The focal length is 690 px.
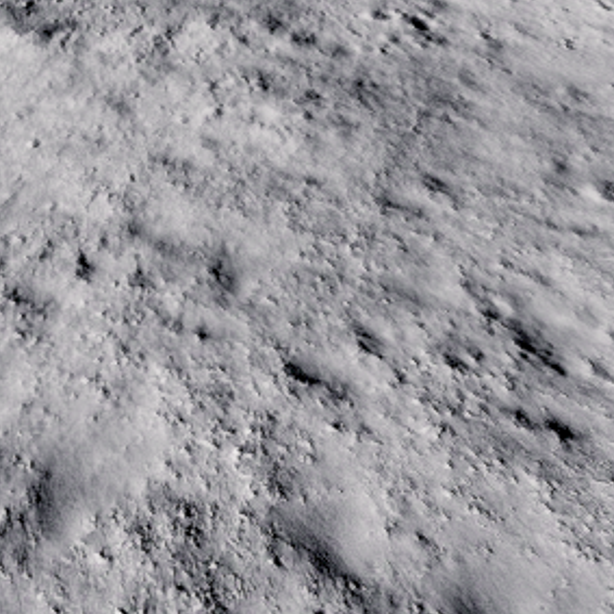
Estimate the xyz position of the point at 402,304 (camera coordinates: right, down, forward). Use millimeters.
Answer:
(1189, -43, 9299)

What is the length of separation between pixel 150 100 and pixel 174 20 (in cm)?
478

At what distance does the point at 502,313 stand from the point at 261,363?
3.22 m

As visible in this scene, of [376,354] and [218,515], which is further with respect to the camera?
[376,354]

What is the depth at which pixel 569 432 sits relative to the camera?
763cm

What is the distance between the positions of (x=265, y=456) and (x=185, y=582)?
61.5 inches

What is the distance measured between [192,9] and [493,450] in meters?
15.2

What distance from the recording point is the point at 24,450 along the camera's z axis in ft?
23.0

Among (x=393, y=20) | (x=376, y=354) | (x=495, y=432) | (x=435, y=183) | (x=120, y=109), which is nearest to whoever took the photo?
(x=495, y=432)

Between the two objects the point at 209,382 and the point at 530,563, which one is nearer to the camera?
the point at 530,563

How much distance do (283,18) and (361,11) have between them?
6.70 feet

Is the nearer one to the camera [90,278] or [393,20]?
[90,278]

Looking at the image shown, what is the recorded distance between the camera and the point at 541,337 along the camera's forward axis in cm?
890

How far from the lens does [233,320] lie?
8.84 meters

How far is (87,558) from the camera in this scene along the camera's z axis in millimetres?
6066

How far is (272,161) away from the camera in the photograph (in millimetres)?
12134

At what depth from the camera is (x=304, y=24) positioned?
1731 cm

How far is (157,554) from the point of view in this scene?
6.16 metres

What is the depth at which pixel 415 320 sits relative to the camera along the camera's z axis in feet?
29.7

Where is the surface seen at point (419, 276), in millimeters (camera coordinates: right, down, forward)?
(1485, -432, 9793)

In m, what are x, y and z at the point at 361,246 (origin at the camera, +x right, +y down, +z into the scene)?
(0.73, -0.90, 10.29)

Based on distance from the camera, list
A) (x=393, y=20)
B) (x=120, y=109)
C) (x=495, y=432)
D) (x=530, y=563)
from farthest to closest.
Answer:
(x=393, y=20)
(x=120, y=109)
(x=495, y=432)
(x=530, y=563)

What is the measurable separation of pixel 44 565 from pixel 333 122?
9788mm
